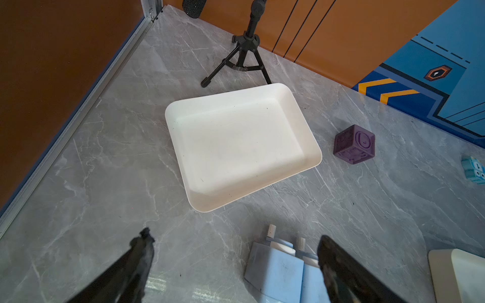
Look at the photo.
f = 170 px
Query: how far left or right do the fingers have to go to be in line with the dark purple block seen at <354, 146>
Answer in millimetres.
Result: right 248
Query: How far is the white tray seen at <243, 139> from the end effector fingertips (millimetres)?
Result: 270
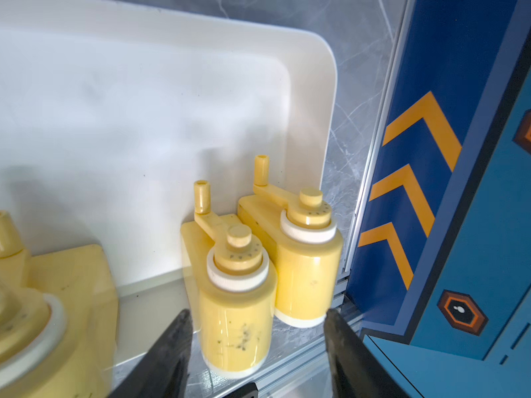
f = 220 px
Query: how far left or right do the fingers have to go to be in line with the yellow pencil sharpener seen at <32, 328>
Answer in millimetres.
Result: left 87
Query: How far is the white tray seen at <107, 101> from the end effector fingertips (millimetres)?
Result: 135
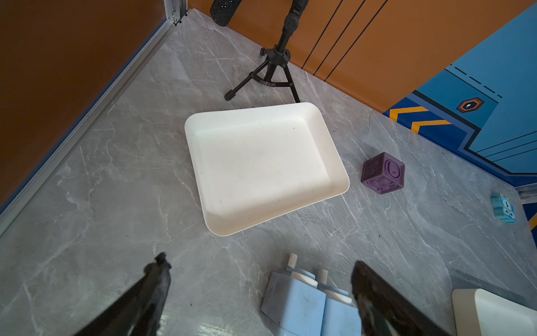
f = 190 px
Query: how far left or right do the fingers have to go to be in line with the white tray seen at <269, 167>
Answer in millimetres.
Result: right 12
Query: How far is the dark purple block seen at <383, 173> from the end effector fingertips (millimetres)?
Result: 375
